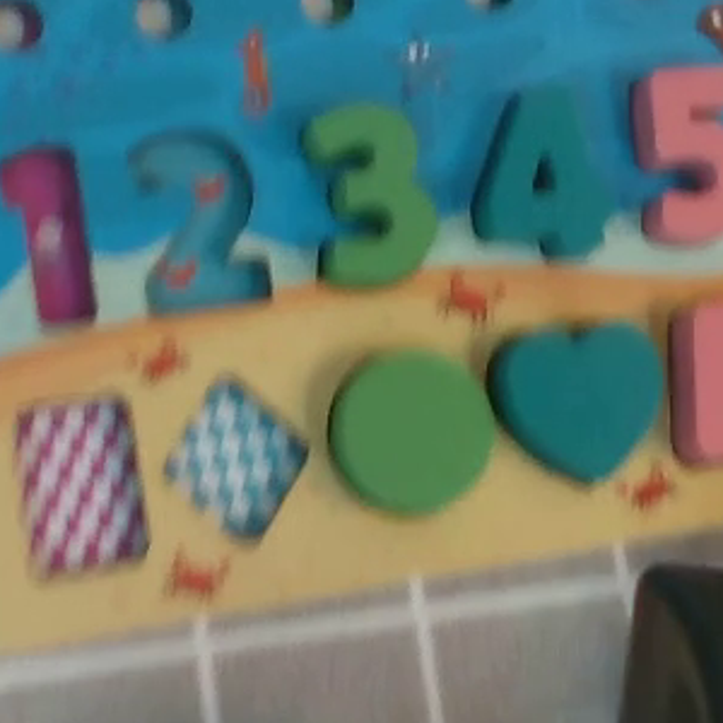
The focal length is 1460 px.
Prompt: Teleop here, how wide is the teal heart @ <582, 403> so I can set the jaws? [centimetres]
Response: 3.6 centimetres

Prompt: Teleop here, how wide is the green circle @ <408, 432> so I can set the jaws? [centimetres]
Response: 3.5 centimetres

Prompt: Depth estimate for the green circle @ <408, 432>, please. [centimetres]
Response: 30.5 centimetres

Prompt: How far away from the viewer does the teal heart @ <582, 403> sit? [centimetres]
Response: 31.3 centimetres

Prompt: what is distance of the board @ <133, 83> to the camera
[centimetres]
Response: 31.6 centimetres

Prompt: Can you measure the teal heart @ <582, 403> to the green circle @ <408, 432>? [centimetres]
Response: 3.9 centimetres

